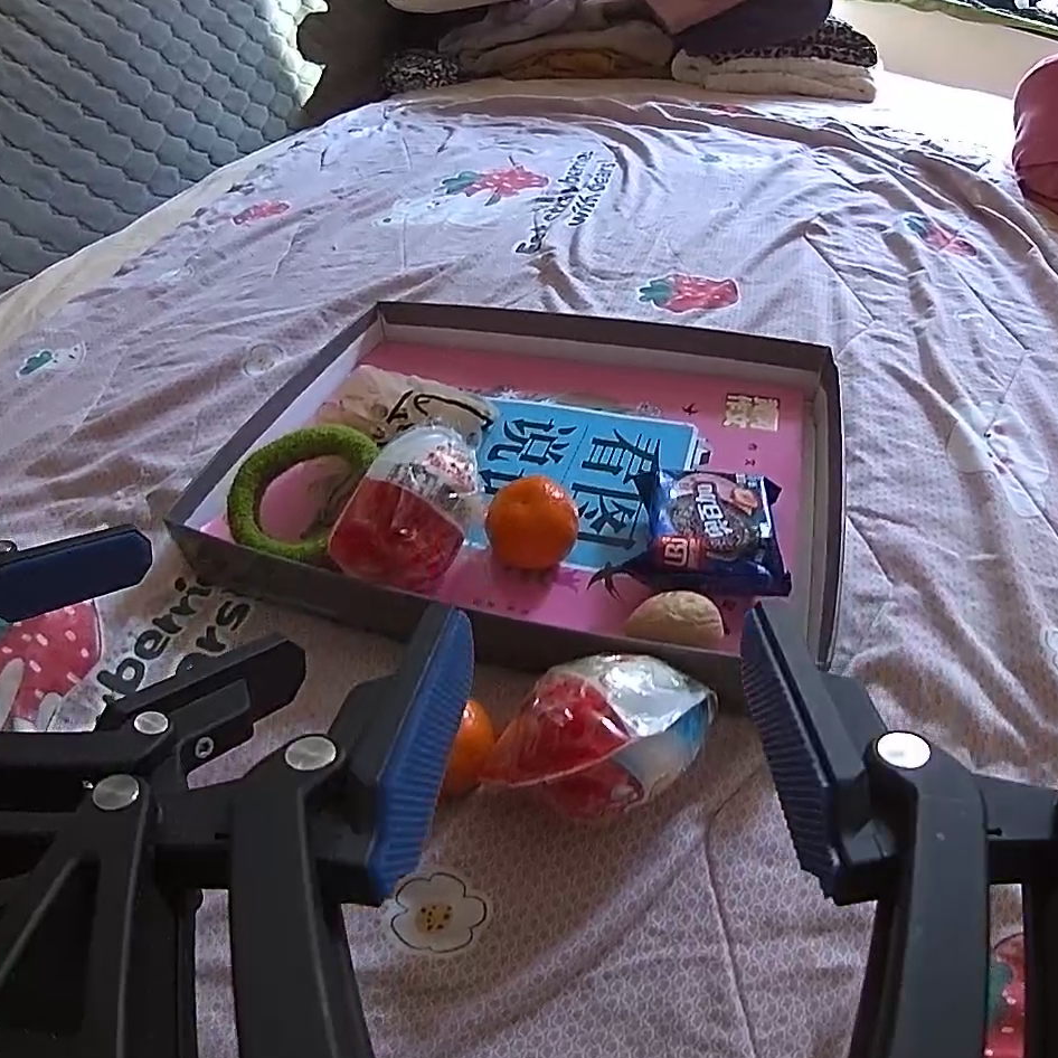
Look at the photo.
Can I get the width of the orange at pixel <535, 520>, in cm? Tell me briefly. The estimated width of the orange at pixel <535, 520> is 3.9 cm.
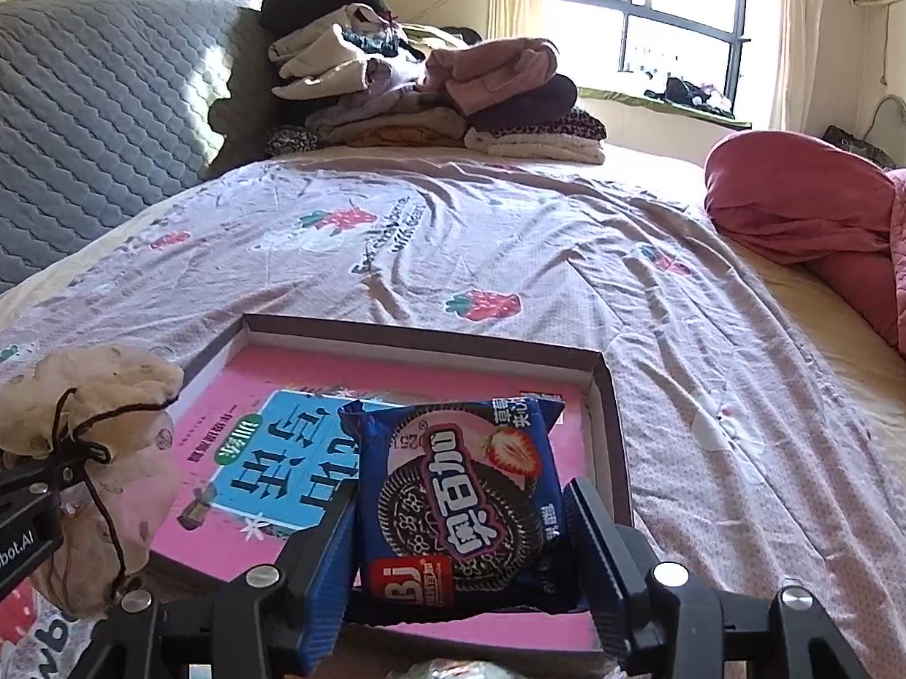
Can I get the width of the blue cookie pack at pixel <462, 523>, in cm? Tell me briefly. The estimated width of the blue cookie pack at pixel <462, 523> is 5.0 cm.
